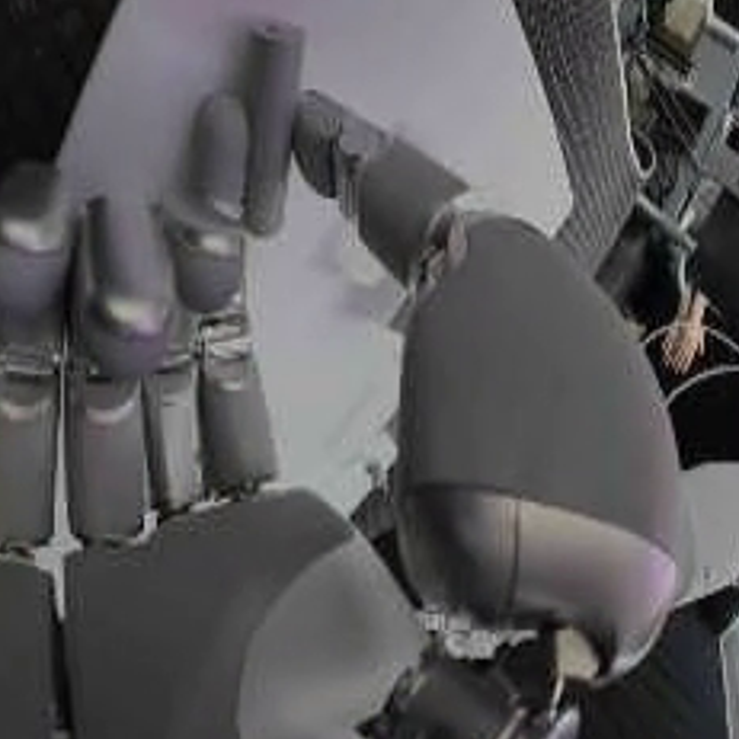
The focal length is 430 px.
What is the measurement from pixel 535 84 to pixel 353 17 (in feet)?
0.470

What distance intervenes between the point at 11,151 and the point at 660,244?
4.677 ft

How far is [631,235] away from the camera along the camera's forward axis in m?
1.165

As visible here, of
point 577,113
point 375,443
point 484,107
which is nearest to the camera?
point 484,107

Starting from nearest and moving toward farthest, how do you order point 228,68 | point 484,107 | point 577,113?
1. point 228,68
2. point 484,107
3. point 577,113

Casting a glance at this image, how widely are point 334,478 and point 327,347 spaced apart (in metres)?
0.164

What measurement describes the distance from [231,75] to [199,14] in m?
0.018

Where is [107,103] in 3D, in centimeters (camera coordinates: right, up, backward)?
(-6.2, 4.9, -8.1)

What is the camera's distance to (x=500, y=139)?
213mm

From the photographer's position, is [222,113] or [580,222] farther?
[580,222]

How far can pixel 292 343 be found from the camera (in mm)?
196

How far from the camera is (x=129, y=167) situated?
0.095 m

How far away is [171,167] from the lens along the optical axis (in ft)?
0.339

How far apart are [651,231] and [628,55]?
0.404 m

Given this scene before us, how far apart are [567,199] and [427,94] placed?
25.4cm

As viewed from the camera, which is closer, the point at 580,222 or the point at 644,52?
the point at 580,222

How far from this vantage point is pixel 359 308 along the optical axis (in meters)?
0.216

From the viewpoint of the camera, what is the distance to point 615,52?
27.4 cm

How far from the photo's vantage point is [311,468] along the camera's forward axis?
0.312 meters

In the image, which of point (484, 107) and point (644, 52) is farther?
point (644, 52)

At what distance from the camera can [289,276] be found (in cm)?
16.6

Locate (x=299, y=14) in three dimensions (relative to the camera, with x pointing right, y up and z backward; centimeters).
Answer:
(-1.7, 7.8, -10.0)

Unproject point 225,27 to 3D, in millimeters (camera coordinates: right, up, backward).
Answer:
(-35, 69, -89)
